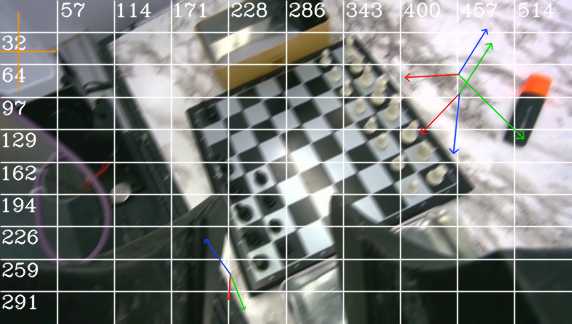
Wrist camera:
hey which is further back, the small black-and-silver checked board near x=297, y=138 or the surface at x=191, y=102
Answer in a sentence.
In this photo, of the small black-and-silver checked board near x=297, y=138 and the surface at x=191, y=102, the more distant one is the surface at x=191, y=102.
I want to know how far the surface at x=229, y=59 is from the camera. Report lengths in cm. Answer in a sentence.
Relative to the camera, the surface at x=229, y=59 sits at a depth of 48.4 centimetres.
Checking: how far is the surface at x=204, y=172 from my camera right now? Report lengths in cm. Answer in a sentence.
The distance from the camera to the surface at x=204, y=172 is 40.8 centimetres.
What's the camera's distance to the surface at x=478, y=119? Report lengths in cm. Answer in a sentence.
The distance between the lens and the surface at x=478, y=119 is 38.3 centimetres.
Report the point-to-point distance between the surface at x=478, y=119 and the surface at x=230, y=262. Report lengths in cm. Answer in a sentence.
The estimated distance from the surface at x=230, y=262 to the surface at x=478, y=119 is 36.9 centimetres.
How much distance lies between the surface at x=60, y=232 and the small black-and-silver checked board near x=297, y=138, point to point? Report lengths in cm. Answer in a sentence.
The surface at x=60, y=232 and the small black-and-silver checked board near x=297, y=138 are 34.9 centimetres apart.
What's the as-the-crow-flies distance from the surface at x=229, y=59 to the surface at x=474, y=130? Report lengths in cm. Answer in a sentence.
Taking depth into account, the surface at x=229, y=59 and the surface at x=474, y=130 are 37.9 centimetres apart.
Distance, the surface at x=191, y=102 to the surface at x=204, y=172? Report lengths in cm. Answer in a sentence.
distance from the surface at x=191, y=102 to the surface at x=204, y=172 is roughly 12.6 centimetres
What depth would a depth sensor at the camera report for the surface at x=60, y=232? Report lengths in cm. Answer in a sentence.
In this image, the depth of the surface at x=60, y=232 is roughly 39.8 centimetres.
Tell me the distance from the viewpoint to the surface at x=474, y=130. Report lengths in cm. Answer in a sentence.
The surface at x=474, y=130 has a depth from the camera of 37.8 centimetres.
